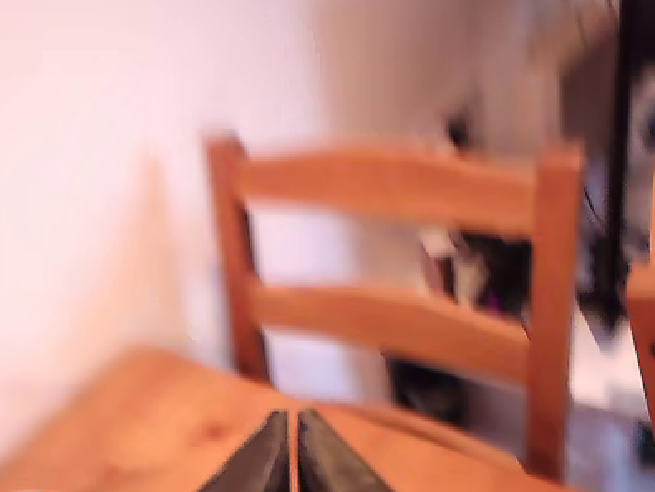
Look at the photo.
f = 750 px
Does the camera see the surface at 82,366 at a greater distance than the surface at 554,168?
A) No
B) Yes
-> B) Yes
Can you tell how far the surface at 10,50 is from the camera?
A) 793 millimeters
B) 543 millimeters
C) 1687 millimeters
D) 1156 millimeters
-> B) 543 millimeters
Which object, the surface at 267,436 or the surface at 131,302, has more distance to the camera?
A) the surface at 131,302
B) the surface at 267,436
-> A) the surface at 131,302
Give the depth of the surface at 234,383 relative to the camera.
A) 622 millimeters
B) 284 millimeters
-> A) 622 millimeters
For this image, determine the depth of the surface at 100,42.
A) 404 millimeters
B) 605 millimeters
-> B) 605 millimeters
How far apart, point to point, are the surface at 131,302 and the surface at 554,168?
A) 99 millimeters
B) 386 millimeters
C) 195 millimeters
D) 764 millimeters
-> B) 386 millimeters
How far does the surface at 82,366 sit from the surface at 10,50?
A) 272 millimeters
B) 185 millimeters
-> A) 272 millimeters
